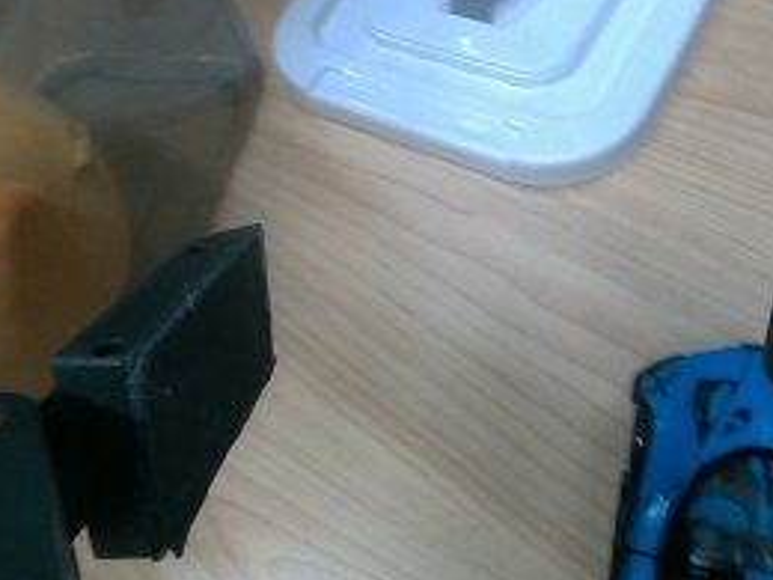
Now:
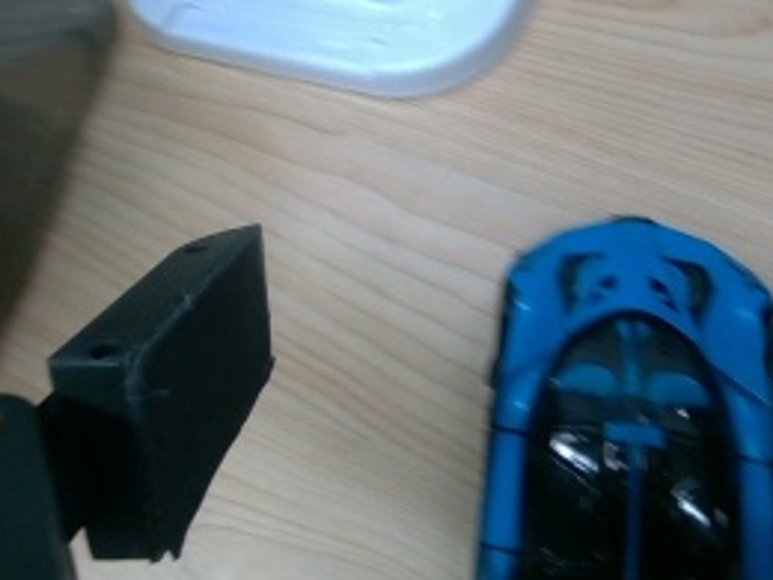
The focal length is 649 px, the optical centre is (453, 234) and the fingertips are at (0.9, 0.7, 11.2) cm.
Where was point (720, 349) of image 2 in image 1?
out of view
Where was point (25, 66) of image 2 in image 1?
[174, 110]
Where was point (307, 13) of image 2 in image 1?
[446, 89]
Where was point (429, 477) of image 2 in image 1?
[549, 575]
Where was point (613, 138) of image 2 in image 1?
[742, 252]
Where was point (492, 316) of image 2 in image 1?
[618, 423]
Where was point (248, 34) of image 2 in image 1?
[388, 105]
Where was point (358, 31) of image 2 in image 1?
[495, 114]
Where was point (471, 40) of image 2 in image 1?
[608, 137]
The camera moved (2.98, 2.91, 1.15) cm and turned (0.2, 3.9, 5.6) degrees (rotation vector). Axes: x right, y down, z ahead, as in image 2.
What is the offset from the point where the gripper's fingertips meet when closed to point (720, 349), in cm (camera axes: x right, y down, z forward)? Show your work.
Same point in image 1: out of view, so can't triangulate
Depth by eye ≈ 14.9 cm
Right of the camera = (x − centre x) × depth / focal length = (720 − 453) × 14.9 / 649 = 6.1 cm
Down from the camera = (y − centre y) × depth / focal length = (349 − 234) × 14.9 / 649 = 2.6 cm
Offset = (right, down, depth) − fingertips = (6.1, 2.6, 14.9) − (0.9, 0.7, 11.2) = (5.2, 1.9, 3.7) cm
Between the fingers? no
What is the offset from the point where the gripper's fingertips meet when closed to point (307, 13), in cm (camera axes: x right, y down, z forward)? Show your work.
Same point in image 1: (446, 89)
Lens distortion: small
Without the rotation = (446, 89) rotated by (-0.2, -3.9, -5.6) degrees = (388, 94)
Shift in x = 388 − 307 = 81 px
Pixels from centre = 388 − 453 = -65 px
Depth = (focal length × move right − pixels from centre × move ahead) / shift = (649 × 2.98 − (-65) × 1.15) / 81 = (1934.02 − (-74.75)) / 81 = 2008.77 / 81 = 24.8 cm
Right of the camera = (x − centre x) × depth / focal length = (307 − 453) × 24.8 / 649 = -5.6 cm
Down from the camera = (y − centre y) × depth / focal length = (13 − 234) × 24.8 / 649 = -8.4 cm
Offset = (right, down, depth) − fingertips = (-5.6, -8.4, 24.8) − (0.9, 0.7, 11.2) = (-6.5, -9.1, 13.6) cm
Between the fingers? no
